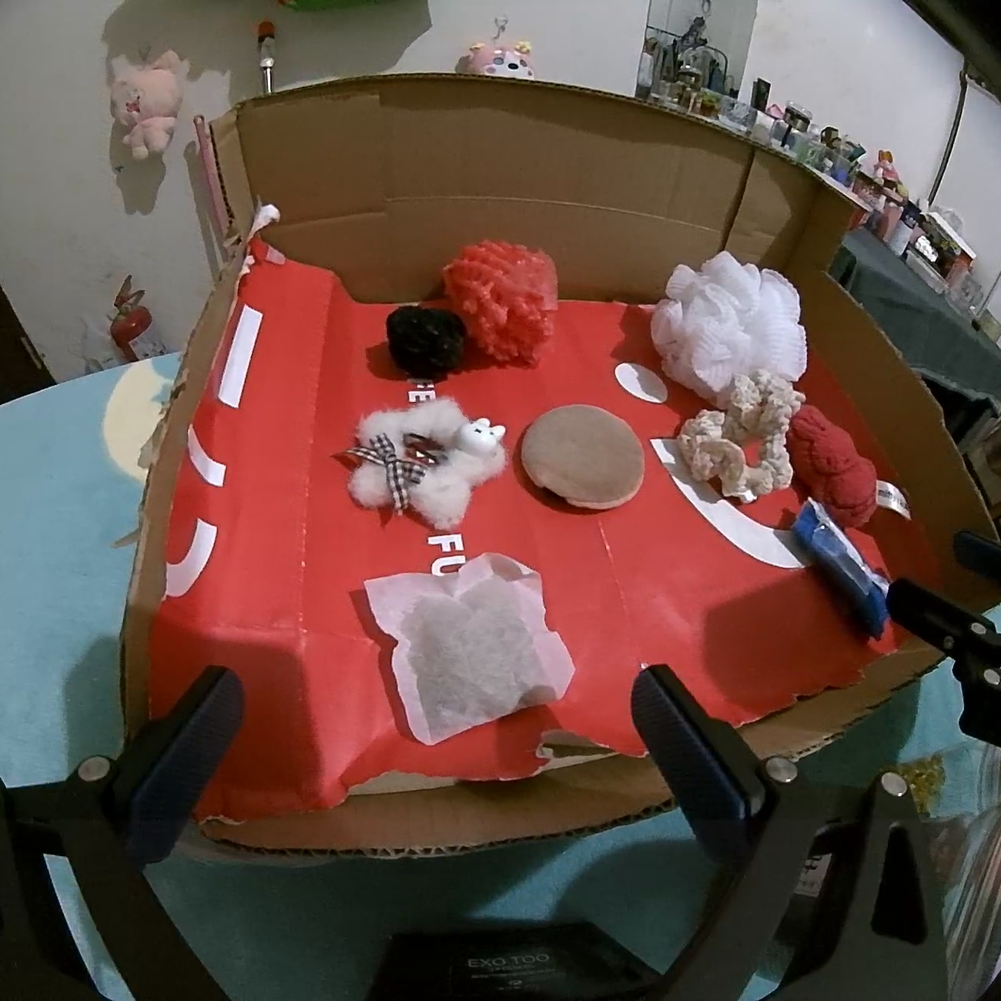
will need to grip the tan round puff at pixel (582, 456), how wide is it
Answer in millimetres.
Around 53 millimetres, I'd say.
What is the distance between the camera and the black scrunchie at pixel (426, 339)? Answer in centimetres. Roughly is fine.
The black scrunchie at pixel (426, 339) sits about 20 centimetres away.
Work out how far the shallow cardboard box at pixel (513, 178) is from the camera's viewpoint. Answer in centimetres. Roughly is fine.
I'd estimate 19 centimetres.
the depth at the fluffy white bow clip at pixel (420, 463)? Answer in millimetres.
About 178 millimetres from the camera.
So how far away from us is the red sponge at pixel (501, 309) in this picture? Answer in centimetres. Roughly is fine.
Estimated at 19 centimetres.
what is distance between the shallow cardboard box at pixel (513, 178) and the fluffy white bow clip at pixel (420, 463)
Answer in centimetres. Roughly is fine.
Around 16 centimetres.
